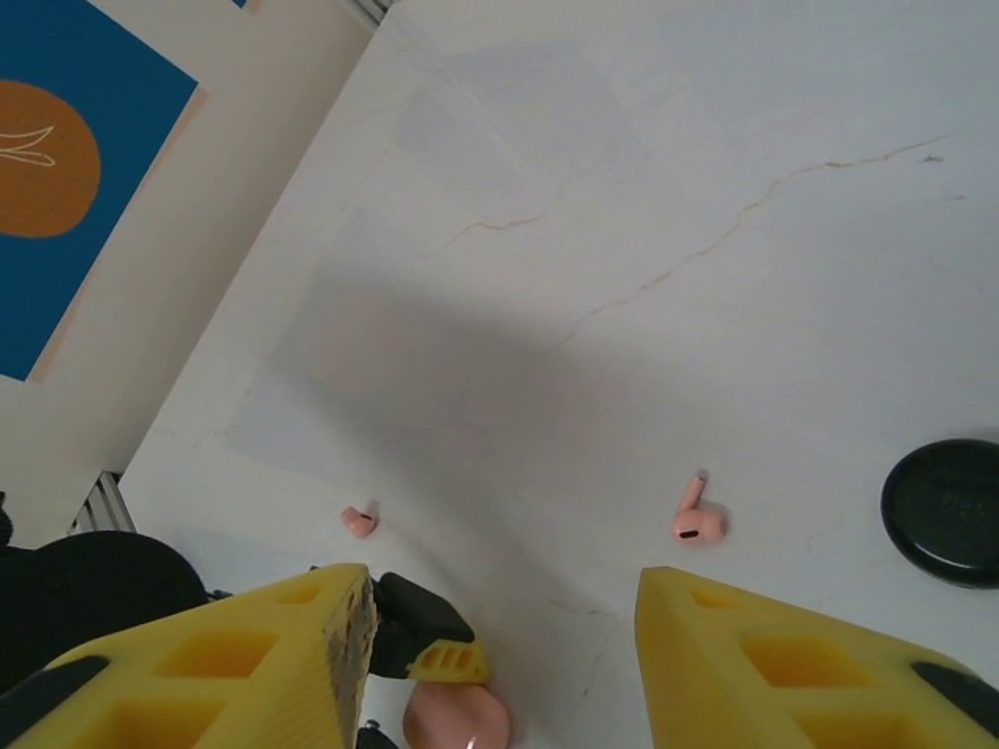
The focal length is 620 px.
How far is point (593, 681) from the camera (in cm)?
27.3
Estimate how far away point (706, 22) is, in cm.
39.8
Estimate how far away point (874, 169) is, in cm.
28.4
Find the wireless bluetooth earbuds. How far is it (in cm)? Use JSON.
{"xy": [361, 520], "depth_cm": 40.4}
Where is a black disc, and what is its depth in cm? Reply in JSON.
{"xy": [945, 507], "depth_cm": 20.1}
